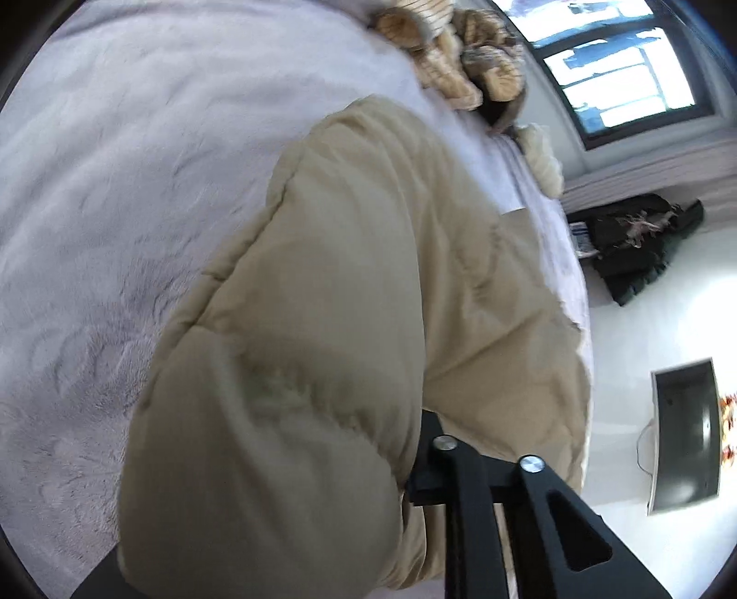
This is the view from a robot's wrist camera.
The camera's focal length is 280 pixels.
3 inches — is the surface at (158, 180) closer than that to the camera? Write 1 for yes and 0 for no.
0
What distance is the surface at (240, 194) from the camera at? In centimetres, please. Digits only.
12.7
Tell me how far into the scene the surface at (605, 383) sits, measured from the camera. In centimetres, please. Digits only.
118.6
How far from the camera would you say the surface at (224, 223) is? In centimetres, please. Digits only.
12.0
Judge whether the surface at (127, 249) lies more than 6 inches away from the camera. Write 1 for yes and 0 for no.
0
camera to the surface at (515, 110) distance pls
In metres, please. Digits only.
0.458
